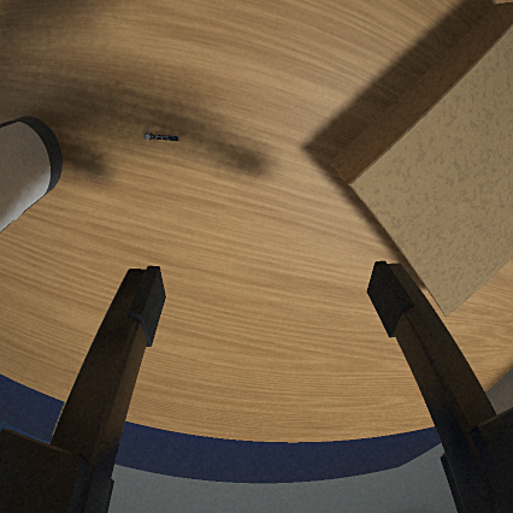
<question>Robot, how far forward along the gripper's axis is the bolt at pixel column 160, row 137 from your fingertips?</question>
<answer>~7.5 centimeters</answer>
<question>Lining up with the bolt at pixel column 160, row 137 — what's the left/right and up/down move for the gripper?</question>
<answer>left by 5.5 centimeters; up by 3.9 centimeters</answer>
<question>What vertical correction in the tool frame aligns the tool tip with the box at pixel column 470, row 155?</question>
<answer>up by 4.4 centimeters</answer>
<question>What movement along the gripper's own three axes takes its tips to the point at column 271, row 372?</question>
<answer>right by 2.2 centimeters; down by 18.9 centimeters; forward by 8.7 centimeters</answer>
<question>Identify whether the point at column 86, row 190 is left or right of the gripper in the image.</question>
<answer>left</answer>
